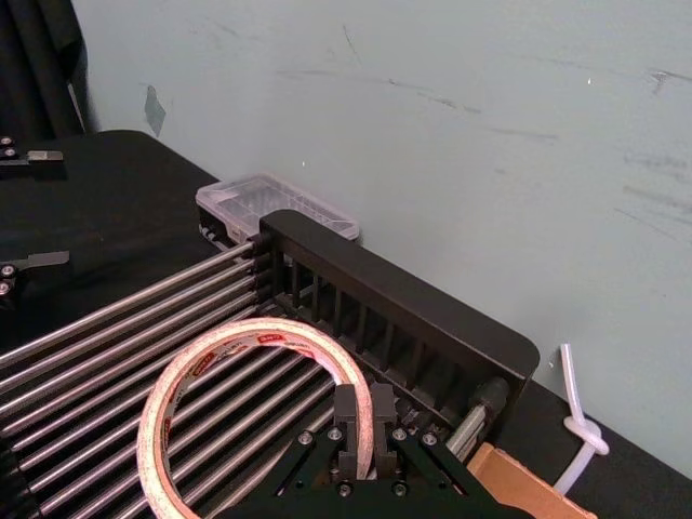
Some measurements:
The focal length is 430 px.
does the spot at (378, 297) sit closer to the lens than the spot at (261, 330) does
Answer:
no
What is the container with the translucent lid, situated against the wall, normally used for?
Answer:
It is normally used for storing and organising small items.
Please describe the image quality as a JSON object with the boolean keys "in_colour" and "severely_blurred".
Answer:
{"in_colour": true, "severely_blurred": false}
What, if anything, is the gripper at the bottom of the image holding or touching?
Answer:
The gripper is holding a roll of tape between its fingers.
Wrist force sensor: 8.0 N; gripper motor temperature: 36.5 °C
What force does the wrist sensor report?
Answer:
The wrist force sensor reports 8.0 N.
